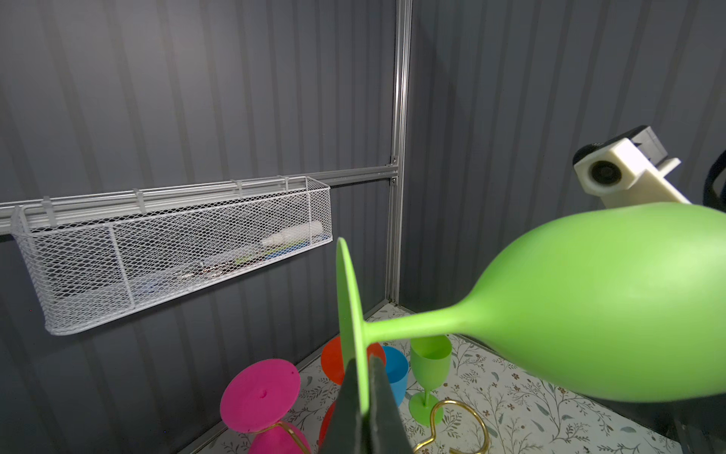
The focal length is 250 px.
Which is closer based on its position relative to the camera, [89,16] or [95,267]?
[95,267]

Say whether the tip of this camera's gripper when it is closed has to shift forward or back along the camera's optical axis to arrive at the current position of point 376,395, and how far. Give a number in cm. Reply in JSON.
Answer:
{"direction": "back", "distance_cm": 2.1}

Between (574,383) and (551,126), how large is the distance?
25.80 inches

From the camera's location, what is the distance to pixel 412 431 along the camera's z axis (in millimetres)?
523

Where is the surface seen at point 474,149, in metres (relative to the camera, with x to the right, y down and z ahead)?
(0.303, -0.198, 0.693)

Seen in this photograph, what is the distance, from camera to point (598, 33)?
0.495 m

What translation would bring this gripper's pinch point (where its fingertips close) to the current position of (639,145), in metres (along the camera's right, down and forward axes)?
(0.200, -0.106, 0.089)

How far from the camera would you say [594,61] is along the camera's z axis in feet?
1.661

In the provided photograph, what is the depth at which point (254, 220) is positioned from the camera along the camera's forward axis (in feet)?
1.360

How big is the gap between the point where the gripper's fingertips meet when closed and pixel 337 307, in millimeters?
722

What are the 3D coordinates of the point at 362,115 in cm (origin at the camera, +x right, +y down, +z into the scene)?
(-0.2, -29.2, 70.9)

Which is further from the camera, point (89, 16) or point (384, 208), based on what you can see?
point (384, 208)

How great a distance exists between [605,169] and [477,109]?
0.537 metres

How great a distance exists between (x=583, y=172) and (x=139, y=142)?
0.544 m

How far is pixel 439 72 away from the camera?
0.711 m

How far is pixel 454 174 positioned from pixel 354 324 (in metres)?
0.736

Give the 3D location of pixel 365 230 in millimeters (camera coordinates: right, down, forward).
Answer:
(7, 10, 818)

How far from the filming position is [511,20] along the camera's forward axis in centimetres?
58.0

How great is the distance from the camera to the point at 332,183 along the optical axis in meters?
0.645

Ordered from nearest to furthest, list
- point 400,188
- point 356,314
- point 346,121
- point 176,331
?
point 356,314
point 176,331
point 346,121
point 400,188

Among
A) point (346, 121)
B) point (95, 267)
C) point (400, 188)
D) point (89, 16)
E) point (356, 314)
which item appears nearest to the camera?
point (356, 314)

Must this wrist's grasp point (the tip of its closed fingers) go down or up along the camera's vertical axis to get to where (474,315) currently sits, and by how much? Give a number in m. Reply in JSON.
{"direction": "up", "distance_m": 0.020}

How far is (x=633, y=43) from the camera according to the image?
0.469m

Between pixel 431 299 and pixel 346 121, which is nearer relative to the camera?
pixel 346 121

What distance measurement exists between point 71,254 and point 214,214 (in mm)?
141

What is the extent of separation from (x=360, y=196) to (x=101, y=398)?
0.645 meters

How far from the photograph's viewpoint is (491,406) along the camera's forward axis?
0.568 metres
